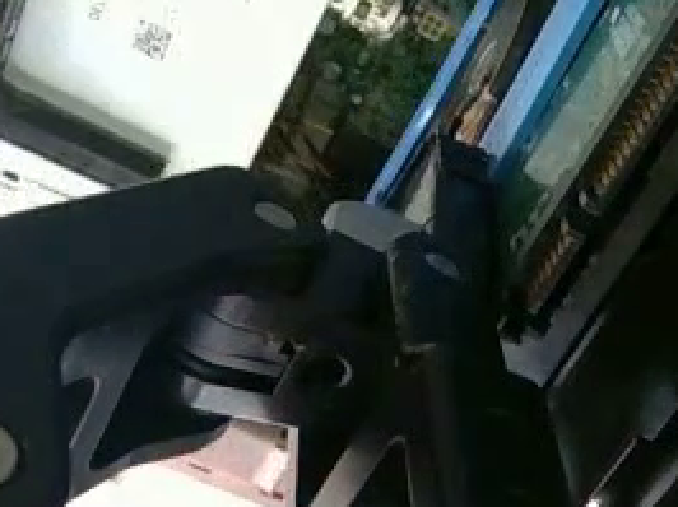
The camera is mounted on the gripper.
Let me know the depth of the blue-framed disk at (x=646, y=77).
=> Approx. 120 millimetres.
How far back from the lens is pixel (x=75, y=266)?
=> Approx. 93 millimetres.
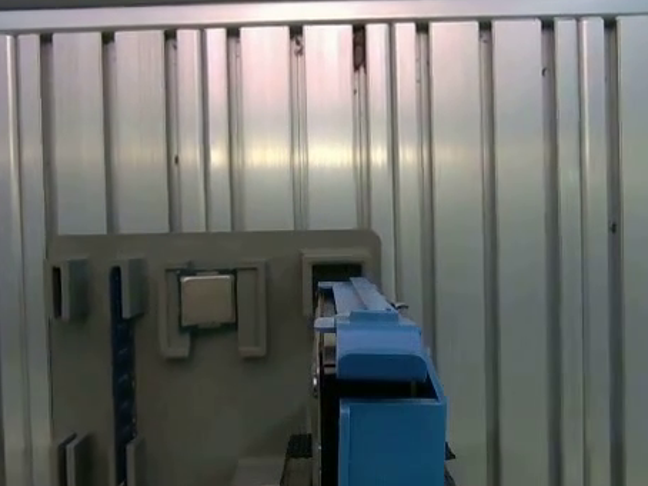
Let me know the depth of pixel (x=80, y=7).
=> Approx. 361 millimetres.
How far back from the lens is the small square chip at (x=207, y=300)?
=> Approx. 343 millimetres.
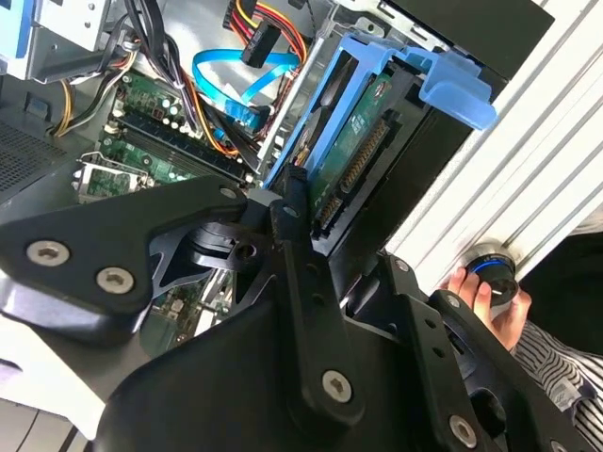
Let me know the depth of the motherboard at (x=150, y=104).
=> Approx. 372 millimetres.
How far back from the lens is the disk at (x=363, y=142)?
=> Approx. 120 millimetres.
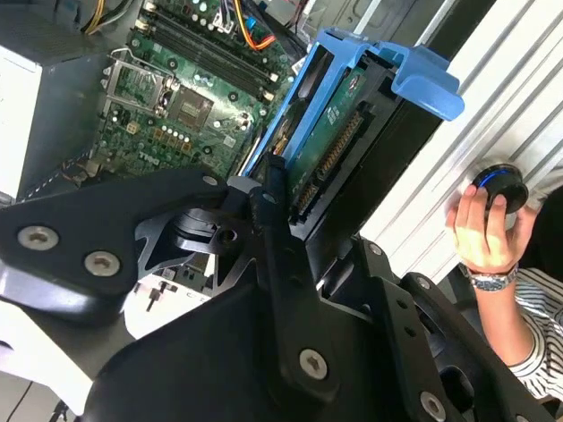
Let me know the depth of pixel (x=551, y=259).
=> Approx. 714 millimetres.
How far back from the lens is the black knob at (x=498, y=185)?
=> Approx. 437 millimetres.
